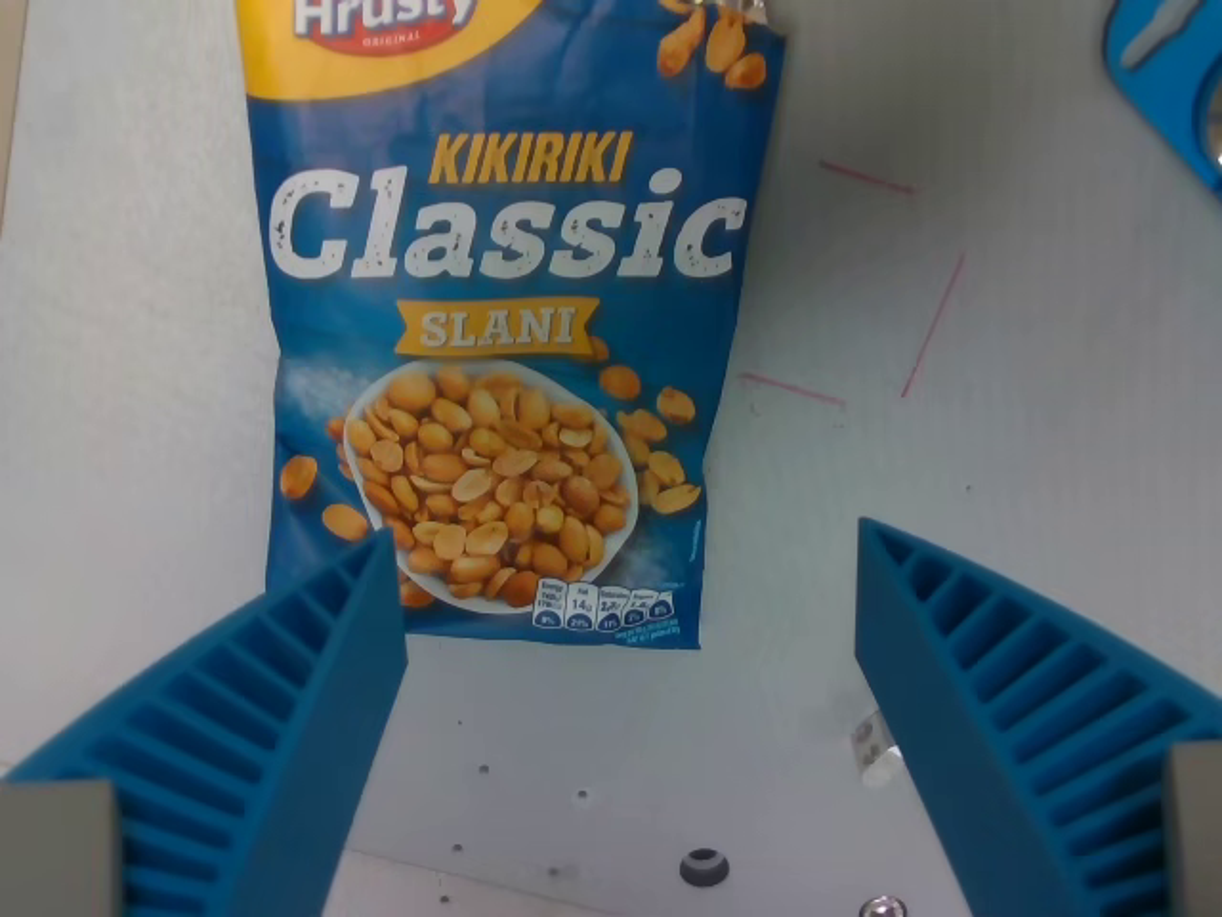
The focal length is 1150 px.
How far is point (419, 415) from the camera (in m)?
0.349
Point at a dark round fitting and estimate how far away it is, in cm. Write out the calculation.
Pixel: (707, 868)
Opposite edges: (680, 868), (728, 868)
Size in the image = 728 - 680 = 48 px
Real size ≈ 1.9 cm
Depth = focal length · real size / size in the image = 1150 · 1.9 / 48 = 45.5 cm
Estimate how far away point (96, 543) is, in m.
0.393
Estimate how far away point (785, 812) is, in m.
0.447
